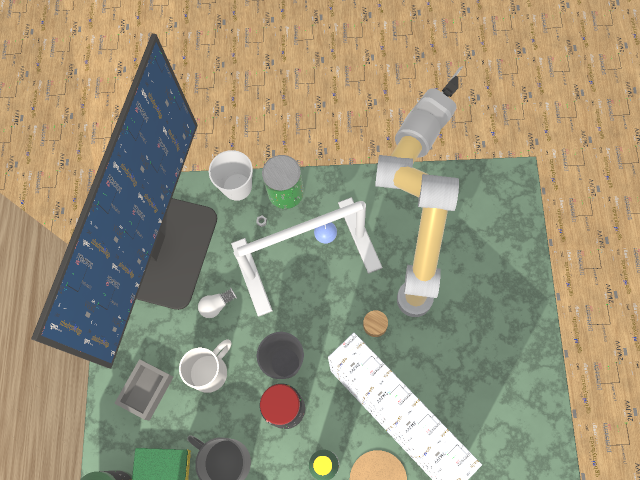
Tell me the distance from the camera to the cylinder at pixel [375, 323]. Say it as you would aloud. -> one hundred twenty-nine centimetres
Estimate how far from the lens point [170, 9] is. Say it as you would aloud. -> two hundred sixty-two centimetres
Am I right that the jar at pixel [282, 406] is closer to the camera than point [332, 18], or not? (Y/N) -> Y
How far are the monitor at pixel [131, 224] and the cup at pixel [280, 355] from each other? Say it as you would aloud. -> thirty-seven centimetres
